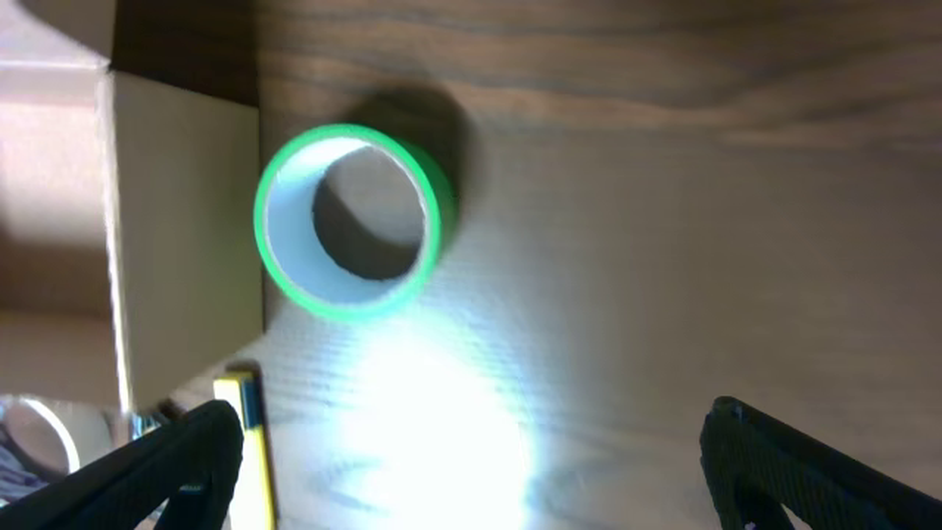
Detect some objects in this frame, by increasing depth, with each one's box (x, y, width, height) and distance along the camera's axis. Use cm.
- cardboard box: [0, 0, 262, 411]; 18.4 cm
- green tape roll: [255, 124, 200, 197]; 24.3 cm
- white cup: [3, 398, 110, 76]; 29.5 cm
- yellow and black marker: [213, 371, 62, 159]; 31.5 cm

